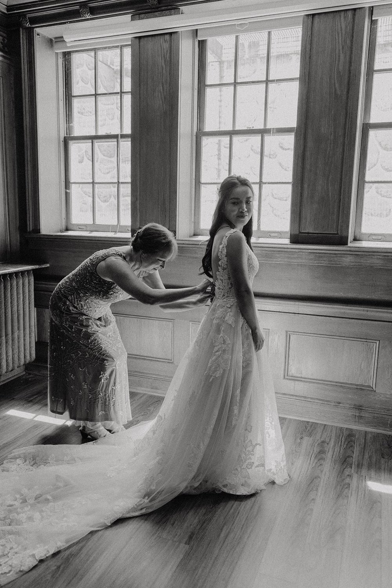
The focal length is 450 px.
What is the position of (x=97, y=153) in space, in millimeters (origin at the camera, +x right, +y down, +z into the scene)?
(-919, -1305, 4195)

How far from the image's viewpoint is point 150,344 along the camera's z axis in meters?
3.91

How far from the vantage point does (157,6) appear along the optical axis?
11.5ft

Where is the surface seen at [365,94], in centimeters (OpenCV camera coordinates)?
(124, -146, 330)

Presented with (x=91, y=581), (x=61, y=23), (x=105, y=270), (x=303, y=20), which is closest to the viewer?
(x=91, y=581)

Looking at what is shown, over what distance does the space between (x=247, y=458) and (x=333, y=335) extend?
1.29 m

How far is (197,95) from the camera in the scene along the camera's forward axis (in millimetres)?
3783

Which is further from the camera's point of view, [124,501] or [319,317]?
[319,317]

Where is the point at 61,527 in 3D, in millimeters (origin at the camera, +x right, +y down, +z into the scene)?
(-605, 1050, 2031)

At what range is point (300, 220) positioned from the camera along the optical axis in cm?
339

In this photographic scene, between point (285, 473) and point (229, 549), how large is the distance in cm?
68

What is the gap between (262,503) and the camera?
2354 millimetres

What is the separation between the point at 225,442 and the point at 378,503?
2.82ft

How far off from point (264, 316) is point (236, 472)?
1368mm

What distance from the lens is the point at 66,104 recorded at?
4262mm

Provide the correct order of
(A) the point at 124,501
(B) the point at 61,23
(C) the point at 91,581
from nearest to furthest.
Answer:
1. (C) the point at 91,581
2. (A) the point at 124,501
3. (B) the point at 61,23

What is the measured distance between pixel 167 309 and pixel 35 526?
1.42m

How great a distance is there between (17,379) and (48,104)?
2521 millimetres

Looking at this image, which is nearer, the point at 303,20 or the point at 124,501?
the point at 124,501

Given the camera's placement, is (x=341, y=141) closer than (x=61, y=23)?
Yes

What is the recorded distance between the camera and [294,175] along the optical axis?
3354 mm

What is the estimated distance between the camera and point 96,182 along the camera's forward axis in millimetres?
4230

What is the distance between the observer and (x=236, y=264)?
7.77ft
